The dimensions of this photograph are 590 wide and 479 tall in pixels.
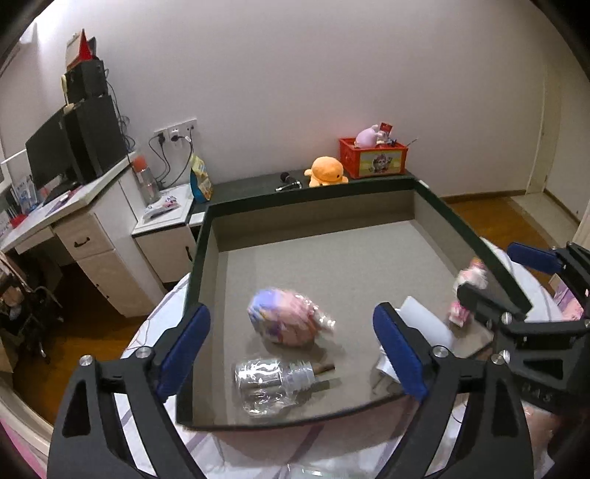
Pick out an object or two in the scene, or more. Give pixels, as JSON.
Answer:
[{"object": "blurred pink-and-purple brick ring", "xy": [286, 322]}]

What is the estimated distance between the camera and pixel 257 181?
1.135 meters

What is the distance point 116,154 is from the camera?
2.618ft

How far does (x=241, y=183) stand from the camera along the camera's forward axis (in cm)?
114.6

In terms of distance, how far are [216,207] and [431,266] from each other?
26.2cm

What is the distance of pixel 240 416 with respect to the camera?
0.131 m

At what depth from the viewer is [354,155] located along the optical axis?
3.316ft

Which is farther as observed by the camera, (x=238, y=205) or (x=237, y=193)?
(x=237, y=193)

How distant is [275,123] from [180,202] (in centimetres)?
61.3

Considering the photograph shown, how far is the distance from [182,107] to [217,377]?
1169mm

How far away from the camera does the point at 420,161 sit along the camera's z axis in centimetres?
129.3

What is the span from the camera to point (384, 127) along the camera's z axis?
3.598 feet

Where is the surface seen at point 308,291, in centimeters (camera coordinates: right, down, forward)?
(1.9, 4.8, 22.1)

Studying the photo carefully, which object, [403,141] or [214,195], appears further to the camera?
[403,141]

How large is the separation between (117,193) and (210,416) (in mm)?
1014

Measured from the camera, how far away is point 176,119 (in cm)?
92.0

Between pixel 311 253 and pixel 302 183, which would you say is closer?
pixel 311 253

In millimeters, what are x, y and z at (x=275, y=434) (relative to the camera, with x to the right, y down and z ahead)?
(-10, 140, 122)
